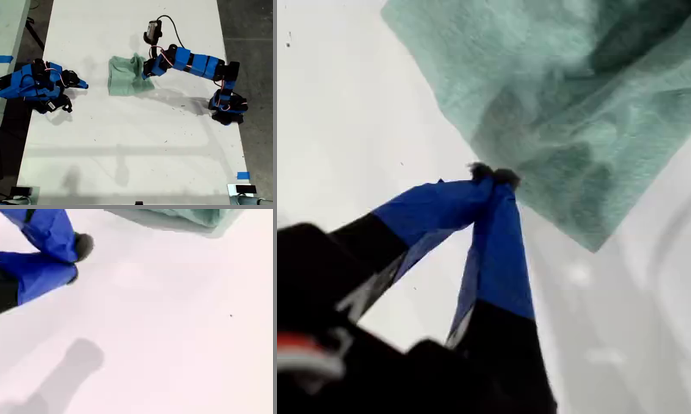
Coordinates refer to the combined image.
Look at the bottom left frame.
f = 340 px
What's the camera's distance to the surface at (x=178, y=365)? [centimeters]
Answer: 13.8 cm
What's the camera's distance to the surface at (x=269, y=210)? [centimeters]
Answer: 17.2 cm
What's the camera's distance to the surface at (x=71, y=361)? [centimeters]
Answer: 15.4 cm
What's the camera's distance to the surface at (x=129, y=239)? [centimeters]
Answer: 19.0 cm
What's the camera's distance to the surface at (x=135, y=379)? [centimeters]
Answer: 14.0 cm
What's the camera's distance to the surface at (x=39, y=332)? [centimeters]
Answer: 17.0 cm
